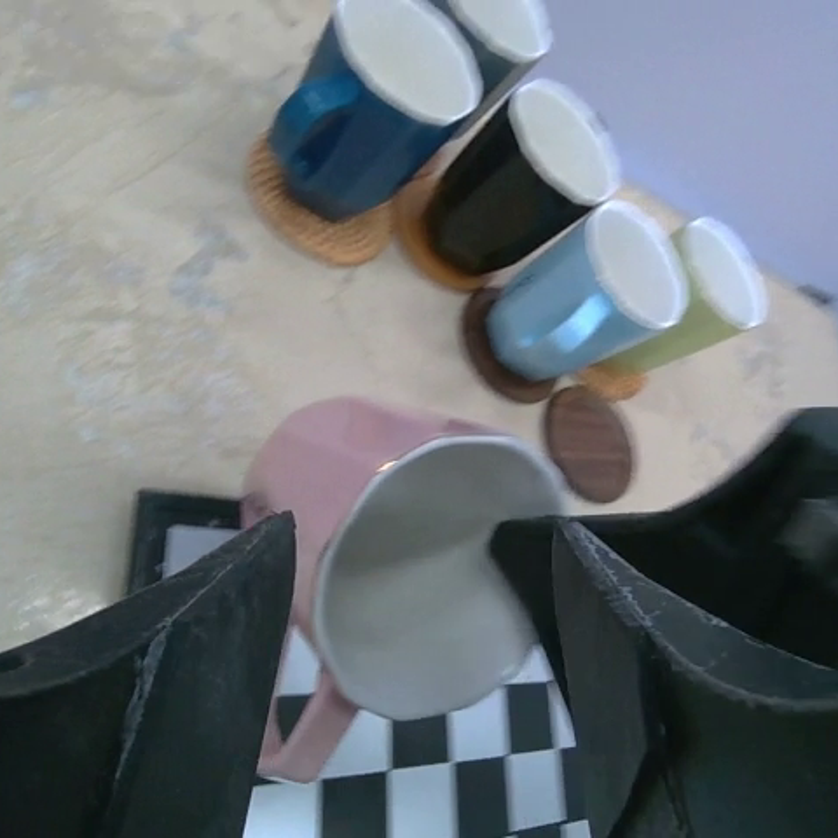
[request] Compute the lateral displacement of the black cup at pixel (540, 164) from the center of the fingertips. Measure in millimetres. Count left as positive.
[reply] -55
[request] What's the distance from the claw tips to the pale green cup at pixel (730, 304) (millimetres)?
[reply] 388
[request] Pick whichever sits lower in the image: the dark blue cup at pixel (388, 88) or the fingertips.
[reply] the fingertips
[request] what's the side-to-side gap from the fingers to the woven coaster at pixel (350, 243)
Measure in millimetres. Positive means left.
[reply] 59
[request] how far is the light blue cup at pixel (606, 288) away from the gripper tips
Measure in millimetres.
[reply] 267
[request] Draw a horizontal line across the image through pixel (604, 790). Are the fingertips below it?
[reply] no
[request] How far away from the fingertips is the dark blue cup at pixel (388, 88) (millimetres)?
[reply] 258
